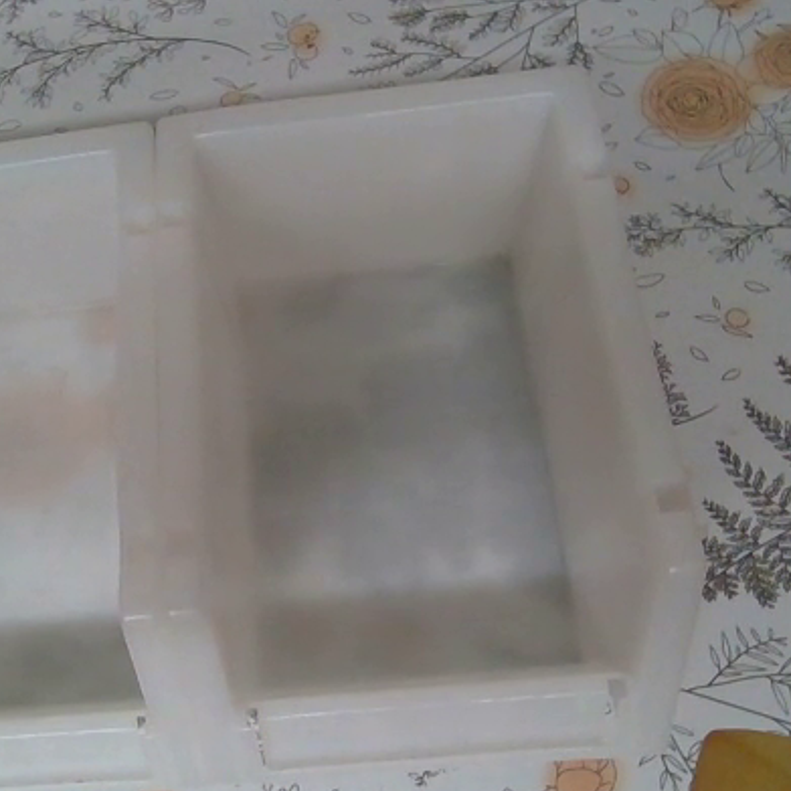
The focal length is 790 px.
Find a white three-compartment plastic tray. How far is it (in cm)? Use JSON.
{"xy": [221, 446], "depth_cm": 21.2}
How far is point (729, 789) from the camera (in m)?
0.09
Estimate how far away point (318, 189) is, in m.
0.24
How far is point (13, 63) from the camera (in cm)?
34.0
